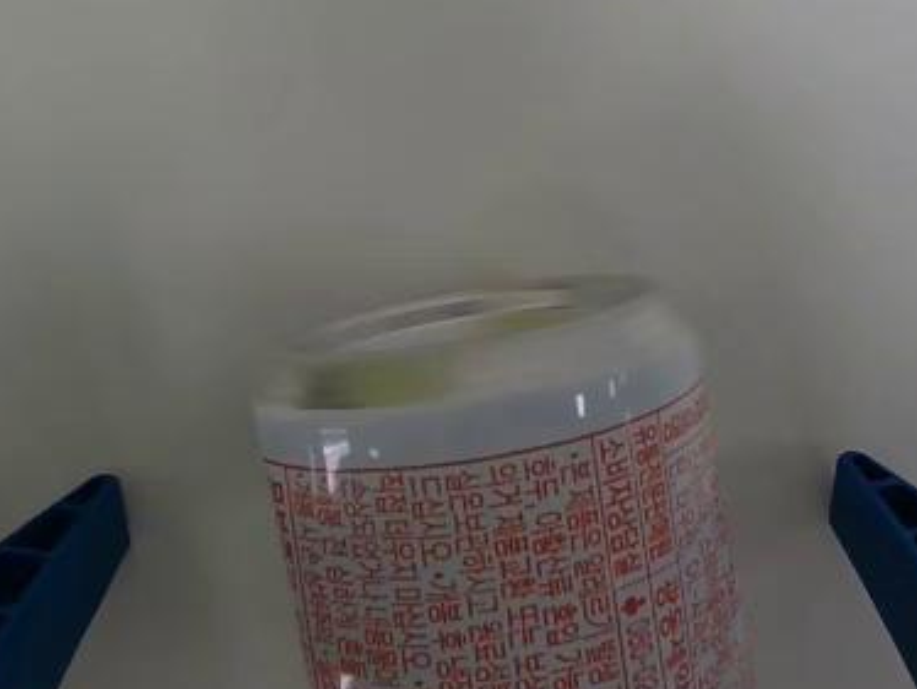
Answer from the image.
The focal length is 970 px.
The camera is 14.1 centimeters above the table.
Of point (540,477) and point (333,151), point (540,477) is higher.
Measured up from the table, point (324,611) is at 4.7 centimeters.
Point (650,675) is 4.9 centimeters above the table.
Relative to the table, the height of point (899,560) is 2.3 centimeters.
